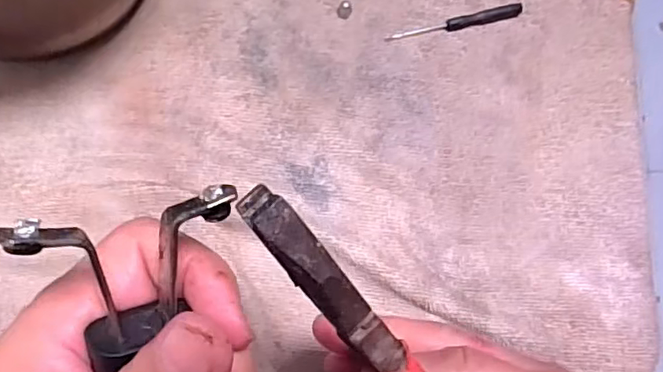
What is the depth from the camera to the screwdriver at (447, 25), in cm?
34.2
